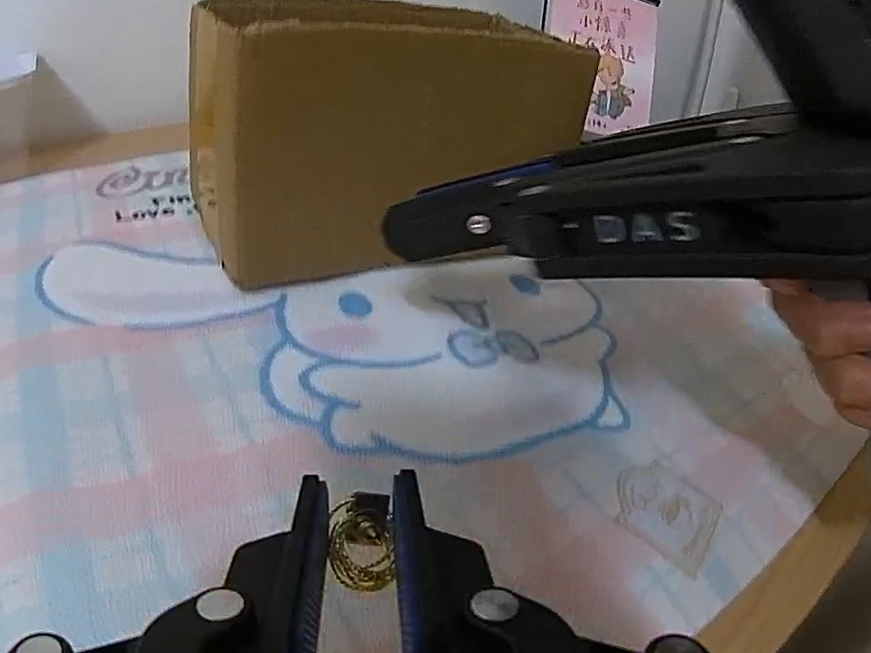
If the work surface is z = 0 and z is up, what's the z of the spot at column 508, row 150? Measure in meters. 0.062 meters.
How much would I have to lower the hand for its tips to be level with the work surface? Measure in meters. 0.039 meters.
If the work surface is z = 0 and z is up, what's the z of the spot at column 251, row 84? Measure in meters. 0.094 meters.
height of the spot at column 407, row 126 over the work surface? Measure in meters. 0.074 meters.
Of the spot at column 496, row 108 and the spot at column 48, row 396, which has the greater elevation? The spot at column 496, row 108.
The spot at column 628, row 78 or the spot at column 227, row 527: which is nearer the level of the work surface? The spot at column 227, row 527.
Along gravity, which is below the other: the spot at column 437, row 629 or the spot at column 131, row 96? The spot at column 131, row 96.
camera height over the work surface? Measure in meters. 0.149 meters.
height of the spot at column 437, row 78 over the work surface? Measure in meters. 0.096 meters.
